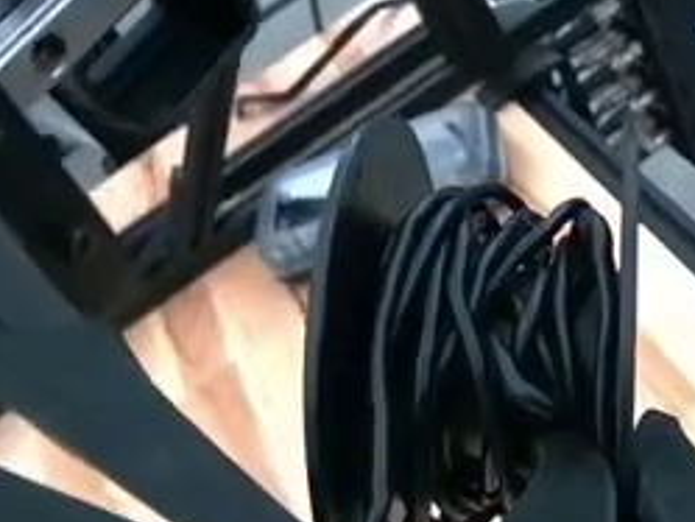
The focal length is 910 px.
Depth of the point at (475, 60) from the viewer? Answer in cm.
58.7 cm
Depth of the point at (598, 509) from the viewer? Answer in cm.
7.5 cm
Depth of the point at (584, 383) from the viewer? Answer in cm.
10.9 cm
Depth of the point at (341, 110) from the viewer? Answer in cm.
63.9 cm
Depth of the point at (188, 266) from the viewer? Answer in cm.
61.9 cm
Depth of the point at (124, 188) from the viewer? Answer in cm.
73.9 cm
